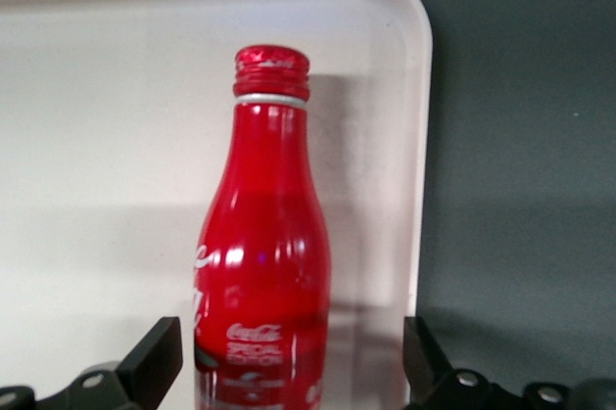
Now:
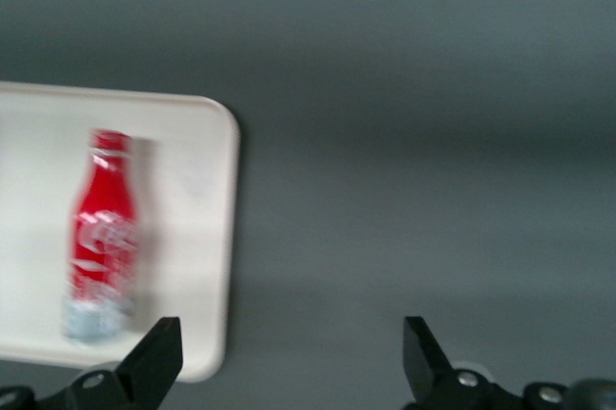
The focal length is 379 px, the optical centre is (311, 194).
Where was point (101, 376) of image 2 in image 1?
on the gripper
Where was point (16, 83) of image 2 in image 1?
[14, 5]
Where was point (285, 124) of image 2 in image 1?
[560, 24]
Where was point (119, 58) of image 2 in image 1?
out of view
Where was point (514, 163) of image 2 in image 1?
out of view
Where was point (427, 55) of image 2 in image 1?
out of view
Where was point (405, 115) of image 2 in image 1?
out of view
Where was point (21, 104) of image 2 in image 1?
[26, 44]
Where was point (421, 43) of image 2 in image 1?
out of view
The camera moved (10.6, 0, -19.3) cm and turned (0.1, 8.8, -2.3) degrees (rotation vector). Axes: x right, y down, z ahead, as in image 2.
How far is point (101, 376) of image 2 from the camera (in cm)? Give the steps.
Same point in image 1: it moves with the camera, so can't triangulate
Depth ≈ 9.9 cm
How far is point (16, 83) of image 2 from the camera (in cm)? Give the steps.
Same point in image 1: (14, 5)
Lens distortion: small
With the camera's turn undone = (14, 5) rotated by (-0.1, -8.8, 2.3) degrees = (-84, -37)
Disparity in y = -37 - 83 = -120 px
Pixels from centre = -37 - 194 = -231 px
Depth = (focal length * move down - pixels from centre * move ahead) / disparity = (379 * 0 - (-231) * (-19.3)) / (-120) = (0 - 4458.3) / (-120) = -4458.3 / (-120) = 37.2 cm
